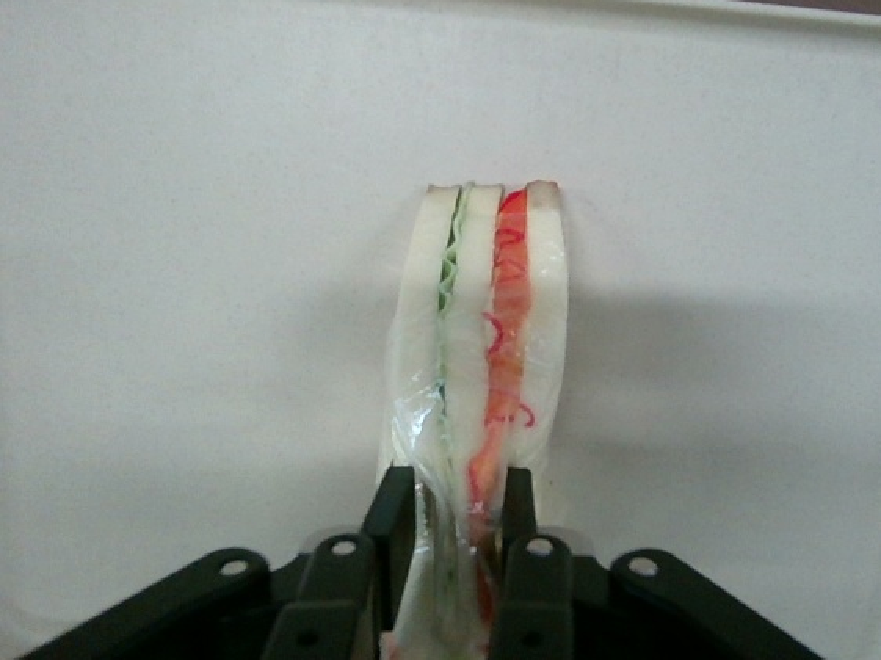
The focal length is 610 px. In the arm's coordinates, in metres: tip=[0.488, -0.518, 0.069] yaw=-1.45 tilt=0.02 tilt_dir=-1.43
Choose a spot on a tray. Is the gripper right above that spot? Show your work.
Tray: at (188, 234)
Where the gripper would land: (460, 499)
Offset right in the image ~ -0.097 m
Offset up in the image ~ 0.068 m
Image right, in the arm's axes = (cos(yaw), sin(yaw)) = (cos(-1.45), sin(-1.45)) = (0.121, -0.993)
Image up, in the arm's axes = (-sin(yaw), cos(yaw)) = (0.993, 0.121)
Move = offset right * image right + offset up * image up = -0.097 * (0.121, -0.993) + 0.068 * (0.993, 0.121) = (0.056, 0.105) m
New position = tip + move = (0.488, -0.518) + (0.056, 0.105) = (0.544, -0.413) m
Length of the move = sqrt(0.056**2 + 0.105**2) = 0.119 m
Lined up (within 0.02 m)? 0.119 >= 0.02, so no
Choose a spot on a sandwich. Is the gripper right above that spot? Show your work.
Sandwich: at (486, 328)
Where the gripper would land: (460, 499)
Offset right in the image ~ 0.007 m
Offset up in the image ~ 0.043 m
Image right, in the arm's axes = (cos(yaw), sin(yaw)) = (cos(-1.45), sin(-1.45)) = (0.121, -0.993)
Image up, in the arm's axes = (-sin(yaw), cos(yaw)) = (0.993, 0.121)
Move = offset right * image right + offset up * image up = 0.007 * (0.121, -0.993) + 0.043 * (0.993, 0.121) = (0.044, -0.002) m
New position = tip + move = (0.488, -0.518) + (0.044, -0.002) = (0.532, -0.520) m
Length of the move = sqrt(0.044**2 + (-0.002)**2) = 0.044 m
Lined up (within 0.02 m)? 0.044 >= 0.02, so no
